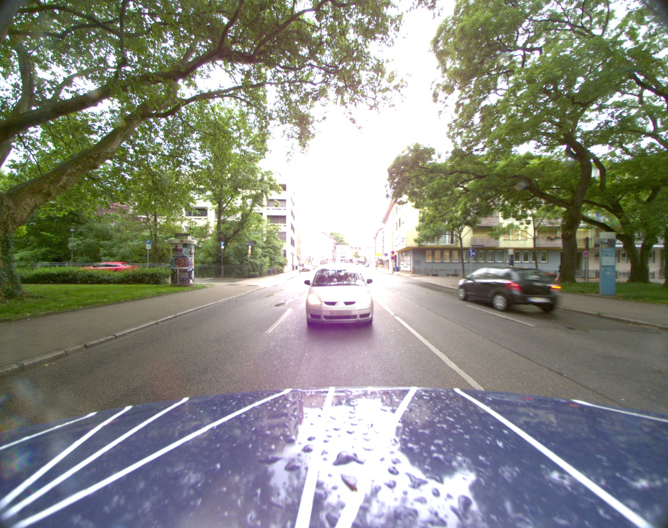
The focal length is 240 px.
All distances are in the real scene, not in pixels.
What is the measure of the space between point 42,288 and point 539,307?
22.8m

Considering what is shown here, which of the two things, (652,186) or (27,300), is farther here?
(652,186)

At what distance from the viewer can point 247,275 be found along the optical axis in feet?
78.6

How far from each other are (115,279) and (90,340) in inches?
568

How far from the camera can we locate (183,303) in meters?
10.0

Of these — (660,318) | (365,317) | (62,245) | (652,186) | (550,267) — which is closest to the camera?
(365,317)

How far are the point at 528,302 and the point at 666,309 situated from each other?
5.97 m

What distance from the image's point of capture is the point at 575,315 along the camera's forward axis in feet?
26.9

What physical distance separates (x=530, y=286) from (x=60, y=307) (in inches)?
557

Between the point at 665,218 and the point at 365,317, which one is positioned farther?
the point at 665,218

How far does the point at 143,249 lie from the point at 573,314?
32.7 meters

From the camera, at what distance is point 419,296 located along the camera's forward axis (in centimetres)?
1219

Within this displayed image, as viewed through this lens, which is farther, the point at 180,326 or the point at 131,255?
the point at 131,255

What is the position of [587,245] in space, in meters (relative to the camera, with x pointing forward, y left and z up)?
(17.42, -18.05, 1.34)

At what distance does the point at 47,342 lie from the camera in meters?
5.04

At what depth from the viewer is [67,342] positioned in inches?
201

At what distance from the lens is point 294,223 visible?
58.3 metres

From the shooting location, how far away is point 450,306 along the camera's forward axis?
381 inches

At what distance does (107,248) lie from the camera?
24.7 metres

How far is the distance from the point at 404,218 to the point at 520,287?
30947mm

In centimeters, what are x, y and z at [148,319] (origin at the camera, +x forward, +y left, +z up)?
(715, 548, -165)

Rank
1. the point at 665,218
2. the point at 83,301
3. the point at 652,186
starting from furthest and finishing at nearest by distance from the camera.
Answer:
the point at 652,186 > the point at 665,218 > the point at 83,301

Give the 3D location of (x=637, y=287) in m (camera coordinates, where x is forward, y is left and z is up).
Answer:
(12.52, -15.55, -1.20)
